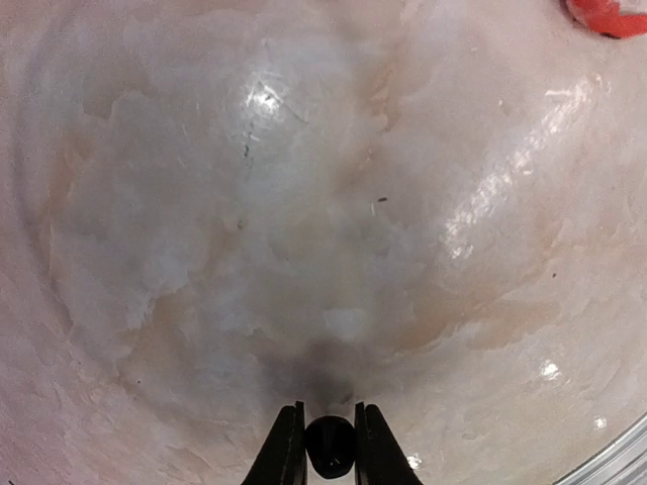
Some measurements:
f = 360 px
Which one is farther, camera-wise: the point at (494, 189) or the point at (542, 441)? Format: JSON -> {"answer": "point at (542, 441)"}
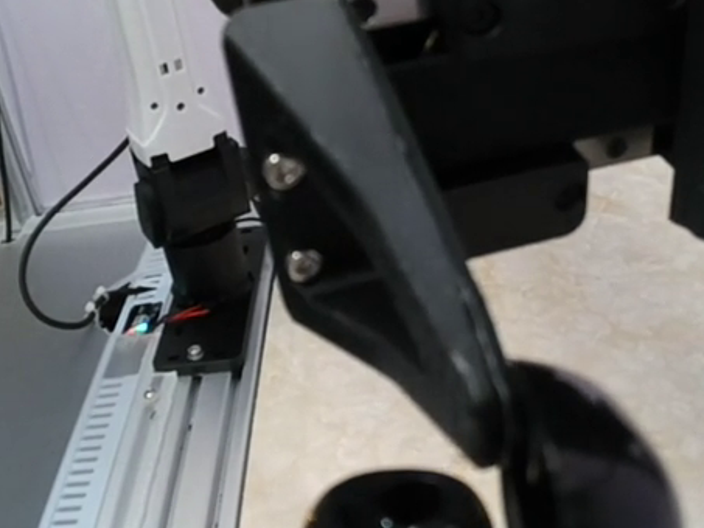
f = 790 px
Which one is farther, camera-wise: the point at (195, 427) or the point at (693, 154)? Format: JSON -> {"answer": "point at (195, 427)"}
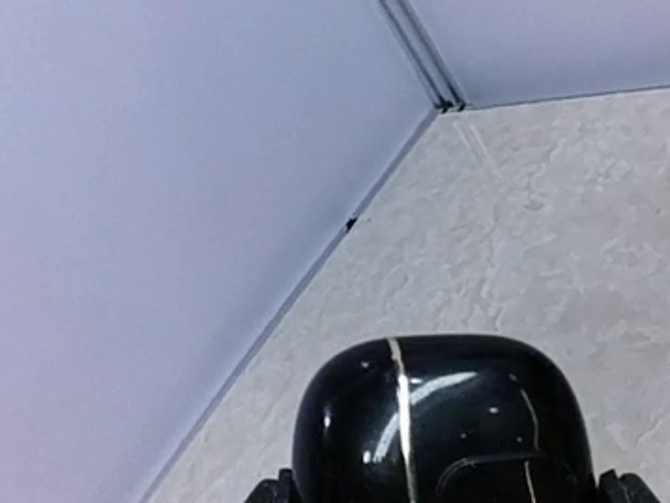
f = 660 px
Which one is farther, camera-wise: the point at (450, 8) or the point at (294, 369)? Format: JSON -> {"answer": "point at (450, 8)"}
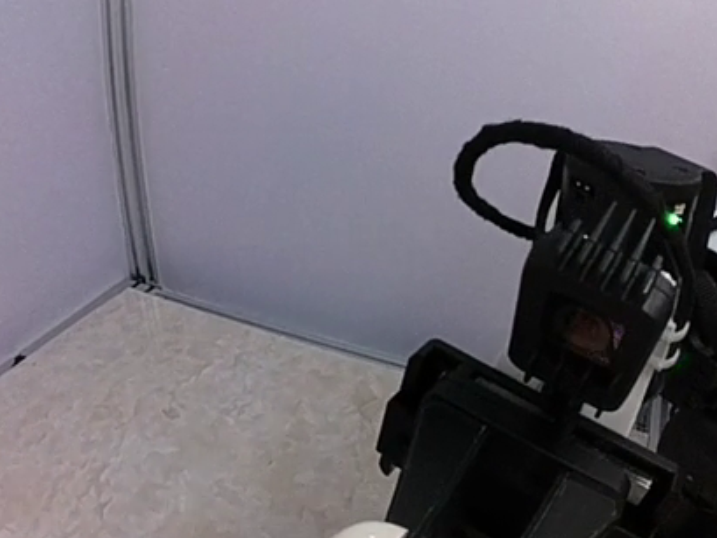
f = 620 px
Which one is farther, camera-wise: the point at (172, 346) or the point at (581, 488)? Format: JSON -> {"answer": "point at (172, 346)"}
